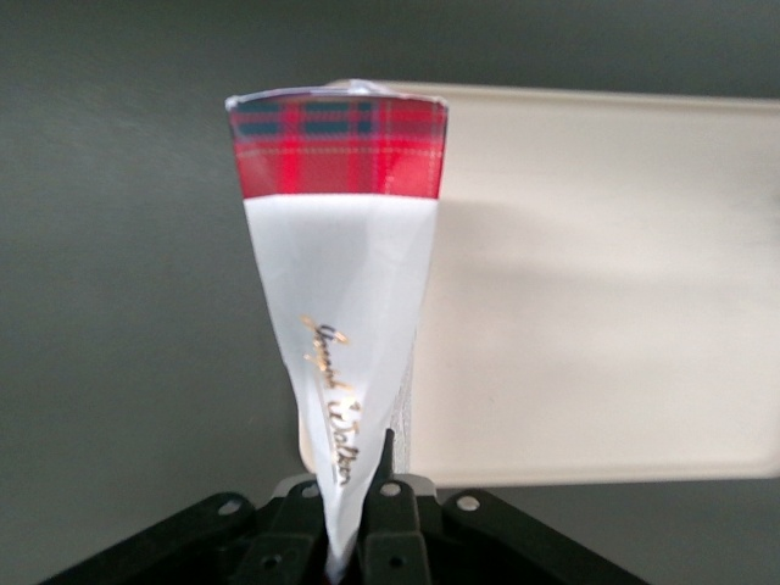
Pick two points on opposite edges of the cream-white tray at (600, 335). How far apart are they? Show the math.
True size ~ 27.3 cm
Opposite edges: (585, 93), (585, 480)
Size in pixels = 480 - 93 = 387 px
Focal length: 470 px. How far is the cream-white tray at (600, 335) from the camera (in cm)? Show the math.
Distance = focal length * true size / size in pixels = 470 * 27.3 / 387 = 33.2 cm
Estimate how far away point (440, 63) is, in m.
0.289
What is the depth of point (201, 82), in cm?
28.0
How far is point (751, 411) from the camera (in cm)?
35.4
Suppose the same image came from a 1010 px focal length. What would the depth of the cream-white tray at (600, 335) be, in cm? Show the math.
Distance = focal length * true size / size in pixels = 1010 * 27.3 / 387 = 71.2 cm
